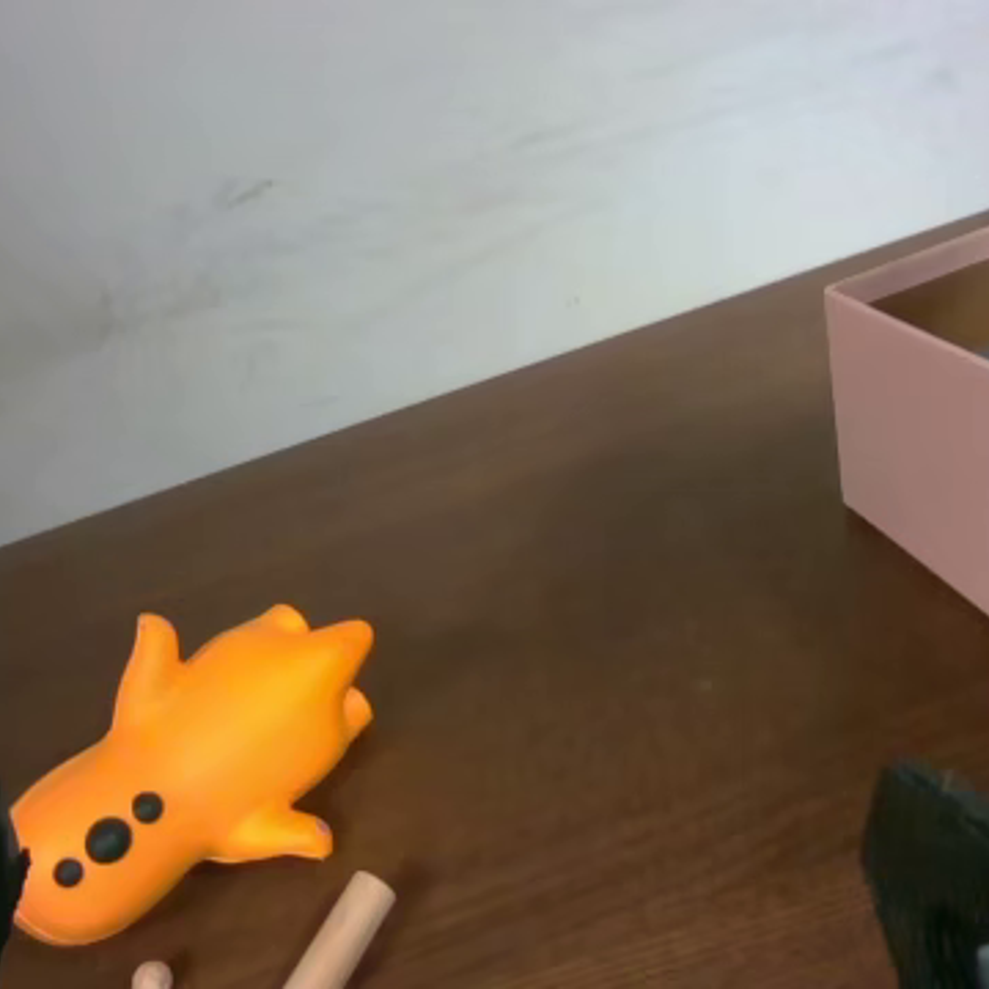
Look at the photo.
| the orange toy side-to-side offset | 73 mm left |
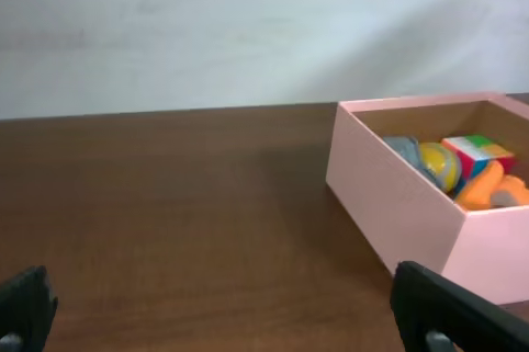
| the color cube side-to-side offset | 274 mm right |
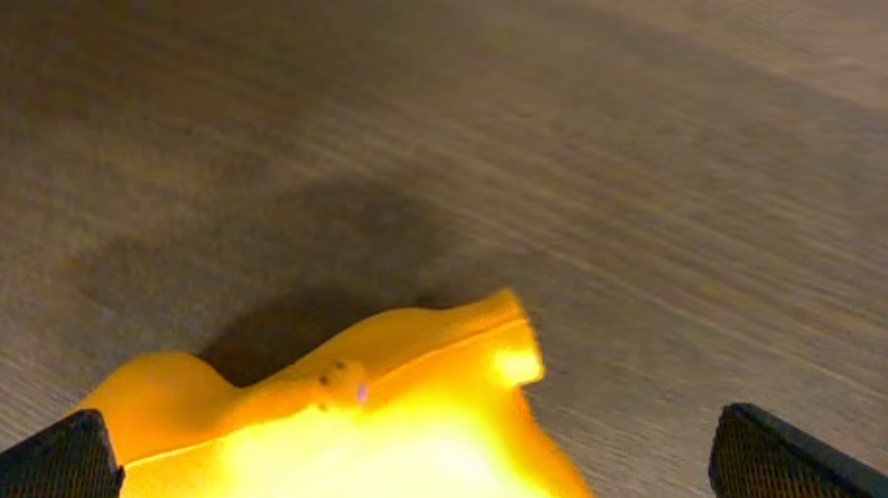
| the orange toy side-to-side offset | 8 mm left |
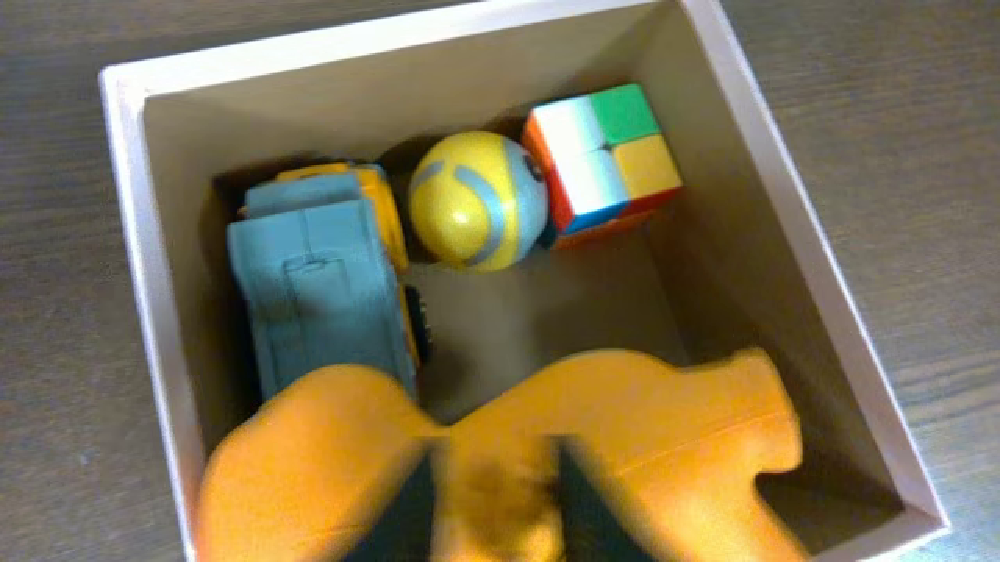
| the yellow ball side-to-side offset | 8 mm left |
